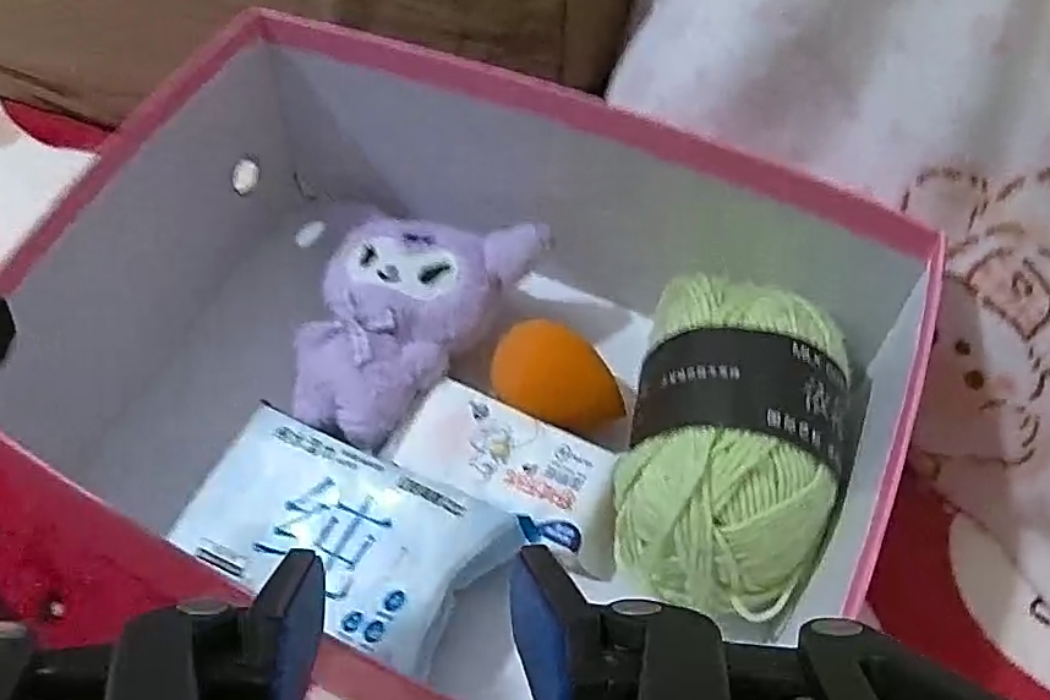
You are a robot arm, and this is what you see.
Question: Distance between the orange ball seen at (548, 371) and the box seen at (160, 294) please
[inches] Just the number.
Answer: 6.5

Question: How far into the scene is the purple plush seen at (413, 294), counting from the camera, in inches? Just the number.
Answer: 14.0

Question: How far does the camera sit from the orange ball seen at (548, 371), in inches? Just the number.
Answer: 13.4

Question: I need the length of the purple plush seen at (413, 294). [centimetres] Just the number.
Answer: 9.8

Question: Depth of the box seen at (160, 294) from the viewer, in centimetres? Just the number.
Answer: 37.8

